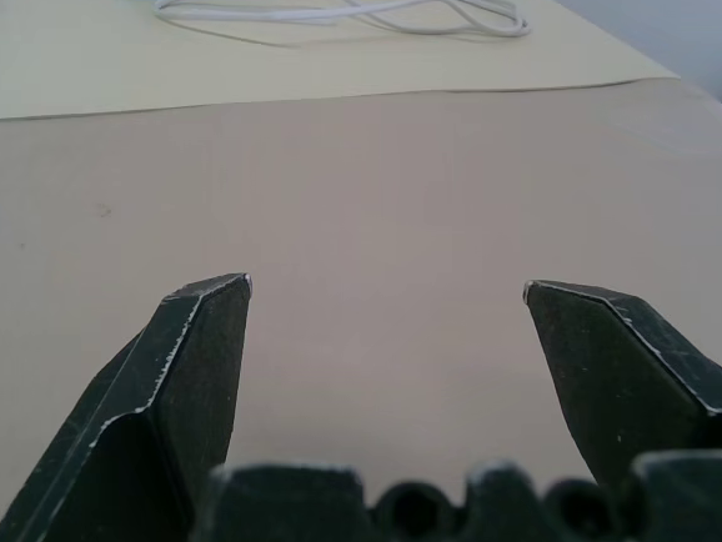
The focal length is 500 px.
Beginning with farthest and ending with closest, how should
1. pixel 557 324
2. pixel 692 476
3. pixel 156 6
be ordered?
pixel 156 6 > pixel 557 324 > pixel 692 476

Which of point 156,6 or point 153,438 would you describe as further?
point 156,6

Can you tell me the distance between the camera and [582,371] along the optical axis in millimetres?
81

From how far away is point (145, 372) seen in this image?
0.06 metres

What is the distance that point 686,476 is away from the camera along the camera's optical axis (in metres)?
0.05

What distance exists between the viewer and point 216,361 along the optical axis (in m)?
0.08

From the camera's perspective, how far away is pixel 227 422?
0.08 meters

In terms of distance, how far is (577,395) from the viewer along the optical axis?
0.08 meters

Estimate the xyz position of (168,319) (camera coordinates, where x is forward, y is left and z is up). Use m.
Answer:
(0.070, 0.028, -0.007)

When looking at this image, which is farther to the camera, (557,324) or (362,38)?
(362,38)

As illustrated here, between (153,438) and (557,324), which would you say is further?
(557,324)

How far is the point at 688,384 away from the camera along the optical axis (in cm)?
6.1

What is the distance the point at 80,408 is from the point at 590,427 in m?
0.07

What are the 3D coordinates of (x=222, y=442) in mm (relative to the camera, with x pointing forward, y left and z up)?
(77, 22, -27)

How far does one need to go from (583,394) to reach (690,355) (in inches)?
0.76

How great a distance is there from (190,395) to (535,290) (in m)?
0.07

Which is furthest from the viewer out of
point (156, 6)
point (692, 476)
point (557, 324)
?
point (156, 6)

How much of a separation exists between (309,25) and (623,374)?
0.37 meters

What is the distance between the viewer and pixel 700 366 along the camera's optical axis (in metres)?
0.06

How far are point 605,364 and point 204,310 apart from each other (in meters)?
0.06

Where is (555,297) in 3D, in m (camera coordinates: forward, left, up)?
(0.091, -0.036, -0.005)

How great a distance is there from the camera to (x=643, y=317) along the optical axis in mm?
72

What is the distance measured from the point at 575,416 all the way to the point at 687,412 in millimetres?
25
